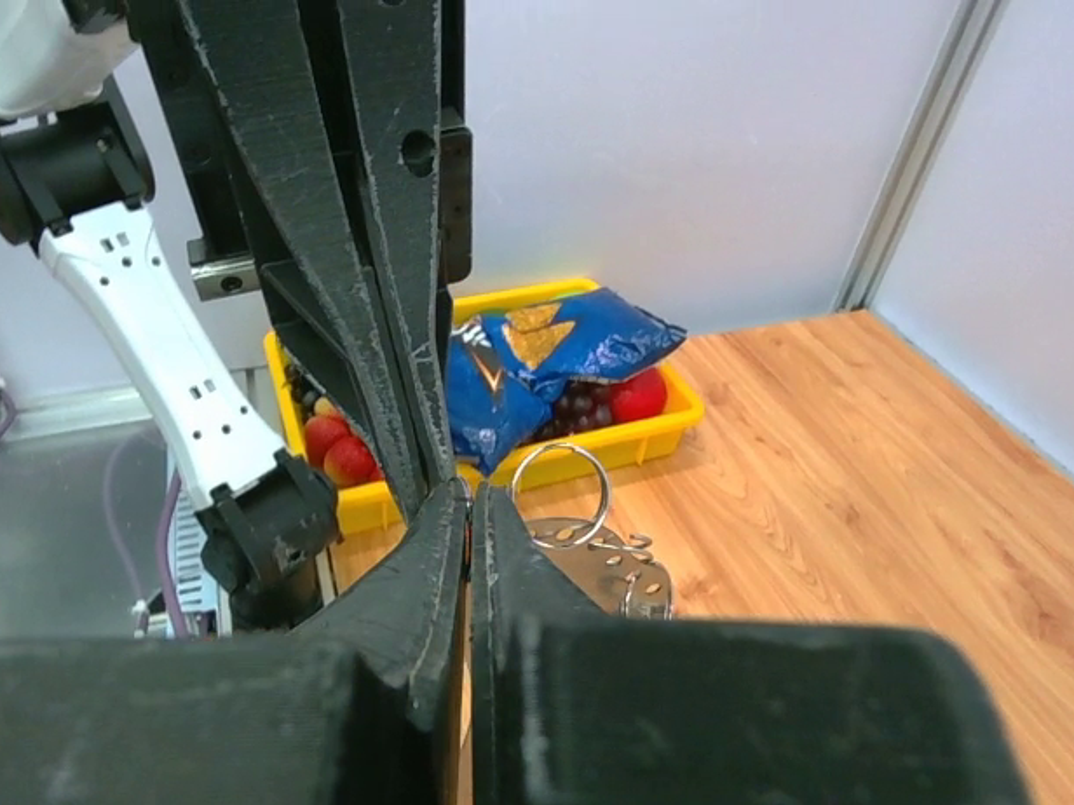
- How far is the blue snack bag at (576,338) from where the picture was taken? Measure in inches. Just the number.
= 26.6
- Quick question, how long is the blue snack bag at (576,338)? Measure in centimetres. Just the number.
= 15.1
